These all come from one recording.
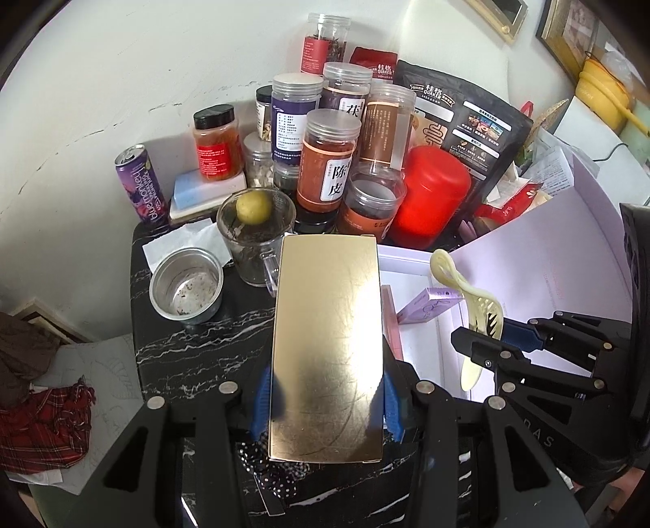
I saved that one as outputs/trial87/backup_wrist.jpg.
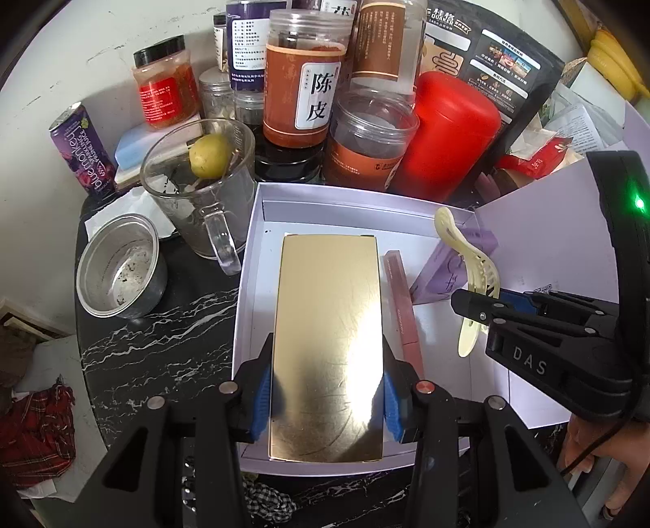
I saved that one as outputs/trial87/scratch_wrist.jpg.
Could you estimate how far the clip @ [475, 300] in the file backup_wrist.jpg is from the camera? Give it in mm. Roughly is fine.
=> 127
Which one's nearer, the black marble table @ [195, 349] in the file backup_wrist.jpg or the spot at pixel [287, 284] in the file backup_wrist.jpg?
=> spot at pixel [287, 284] in the file backup_wrist.jpg
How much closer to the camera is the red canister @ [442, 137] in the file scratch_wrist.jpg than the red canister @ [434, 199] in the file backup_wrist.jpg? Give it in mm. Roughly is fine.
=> 103
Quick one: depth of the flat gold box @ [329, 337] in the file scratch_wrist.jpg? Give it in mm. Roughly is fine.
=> 97
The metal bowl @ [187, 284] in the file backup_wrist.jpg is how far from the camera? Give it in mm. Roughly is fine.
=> 312
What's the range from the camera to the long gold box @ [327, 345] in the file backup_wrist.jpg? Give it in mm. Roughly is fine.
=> 96
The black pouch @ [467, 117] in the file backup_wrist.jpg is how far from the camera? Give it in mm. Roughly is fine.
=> 285
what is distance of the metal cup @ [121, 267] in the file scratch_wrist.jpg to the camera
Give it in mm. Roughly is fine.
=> 198
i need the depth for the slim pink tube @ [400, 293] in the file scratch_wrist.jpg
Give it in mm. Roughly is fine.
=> 225
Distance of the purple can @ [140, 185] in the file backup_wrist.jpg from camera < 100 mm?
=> No
